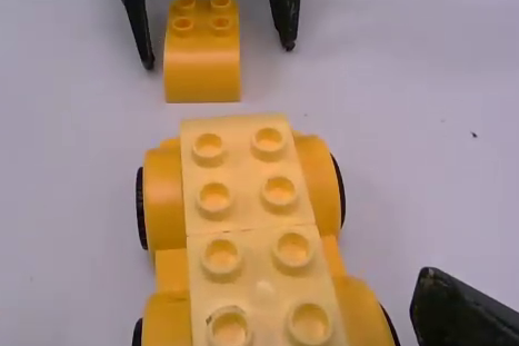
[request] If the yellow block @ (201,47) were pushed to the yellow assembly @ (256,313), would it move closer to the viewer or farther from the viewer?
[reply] closer
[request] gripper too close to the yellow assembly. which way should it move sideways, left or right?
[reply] left
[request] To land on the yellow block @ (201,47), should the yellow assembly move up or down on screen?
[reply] up
